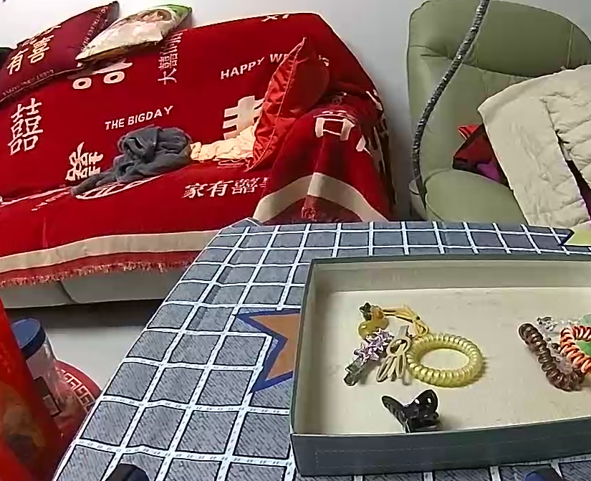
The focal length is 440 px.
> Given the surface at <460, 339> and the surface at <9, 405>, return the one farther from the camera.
the surface at <9, 405>
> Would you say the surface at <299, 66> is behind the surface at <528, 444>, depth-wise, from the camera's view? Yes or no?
yes
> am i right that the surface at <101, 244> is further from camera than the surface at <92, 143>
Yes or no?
no
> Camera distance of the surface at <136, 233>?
45.9 inches
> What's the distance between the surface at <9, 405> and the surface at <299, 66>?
40.6 inches
